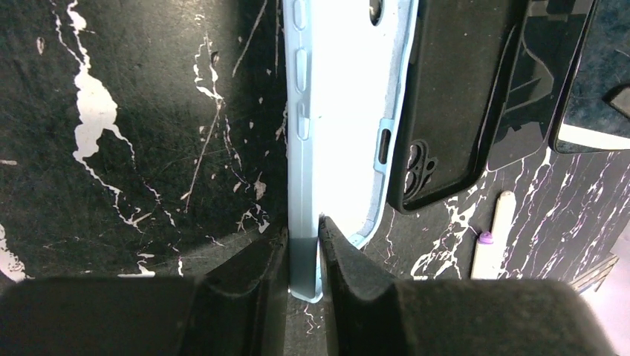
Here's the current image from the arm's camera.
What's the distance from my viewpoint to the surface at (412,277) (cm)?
25 centimeters
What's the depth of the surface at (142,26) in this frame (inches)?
4 inches
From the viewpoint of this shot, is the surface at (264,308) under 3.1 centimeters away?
no
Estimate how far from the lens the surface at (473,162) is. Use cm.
21 centimeters
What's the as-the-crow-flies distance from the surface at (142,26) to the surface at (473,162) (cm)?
20 centimeters
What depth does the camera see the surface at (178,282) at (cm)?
3 centimeters
